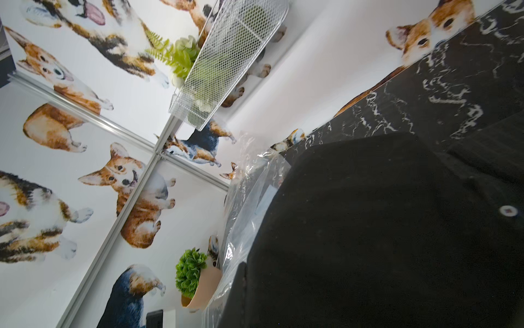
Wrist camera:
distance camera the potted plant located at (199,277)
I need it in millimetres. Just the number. 611
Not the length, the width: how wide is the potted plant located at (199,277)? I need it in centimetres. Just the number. 14.6
